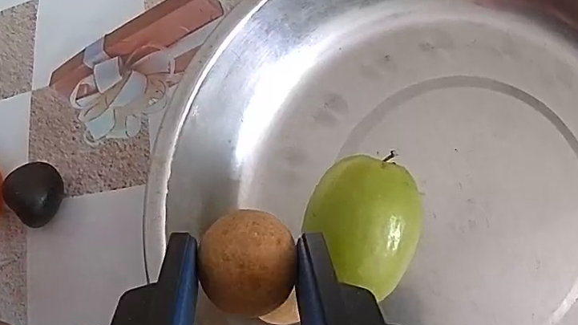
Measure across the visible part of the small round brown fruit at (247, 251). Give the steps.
True size ≈ 2.7 cm
Edges: (247, 209), (247, 315)
Size in pixels = 315 − 209 = 106 px
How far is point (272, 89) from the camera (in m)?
0.20
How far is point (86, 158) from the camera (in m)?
0.22
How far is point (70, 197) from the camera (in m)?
0.21
